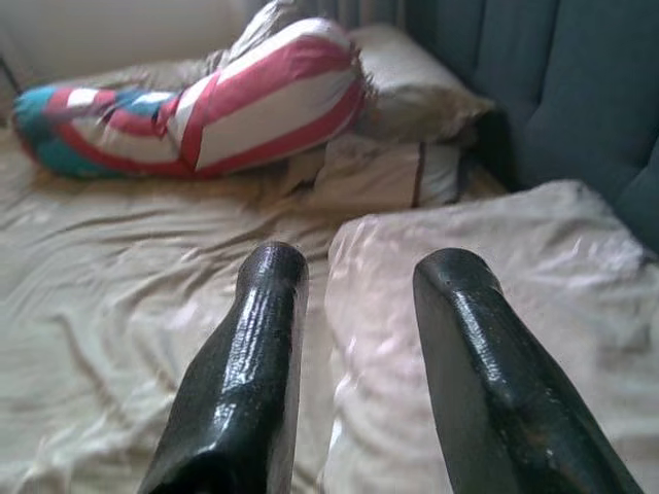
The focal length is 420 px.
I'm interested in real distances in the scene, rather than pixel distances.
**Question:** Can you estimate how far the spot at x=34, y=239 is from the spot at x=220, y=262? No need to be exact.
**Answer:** about 410 millimeters

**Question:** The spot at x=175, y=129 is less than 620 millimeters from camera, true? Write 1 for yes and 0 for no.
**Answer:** 0

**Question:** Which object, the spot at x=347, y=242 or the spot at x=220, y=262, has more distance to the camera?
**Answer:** the spot at x=220, y=262

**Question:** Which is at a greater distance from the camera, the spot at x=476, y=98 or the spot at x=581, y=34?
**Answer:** the spot at x=476, y=98

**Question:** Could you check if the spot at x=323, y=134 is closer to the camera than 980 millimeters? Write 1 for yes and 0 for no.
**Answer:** 1

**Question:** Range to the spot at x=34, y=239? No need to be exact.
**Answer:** about 812 millimeters

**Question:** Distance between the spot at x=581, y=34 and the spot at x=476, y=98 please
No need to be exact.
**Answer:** about 246 millimeters

